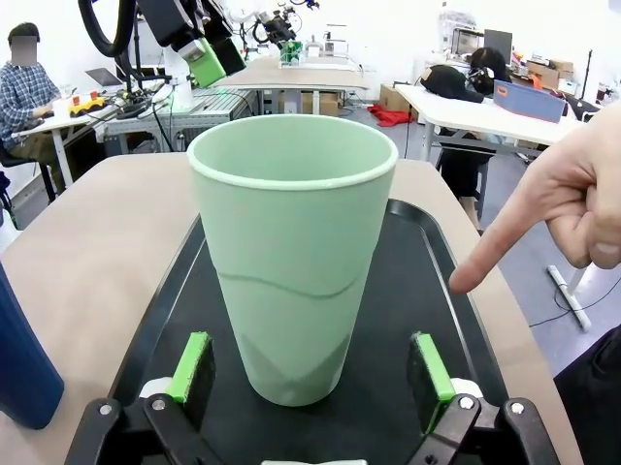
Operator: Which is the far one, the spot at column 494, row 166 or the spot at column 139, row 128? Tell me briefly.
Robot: Looks like the spot at column 494, row 166.
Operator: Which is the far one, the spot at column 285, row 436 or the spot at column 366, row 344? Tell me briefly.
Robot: Looks like the spot at column 366, row 344.
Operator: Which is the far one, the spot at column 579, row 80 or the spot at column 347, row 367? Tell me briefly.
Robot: Looks like the spot at column 579, row 80.
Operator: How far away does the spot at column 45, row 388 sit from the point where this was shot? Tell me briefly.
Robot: 7 inches, roughly.
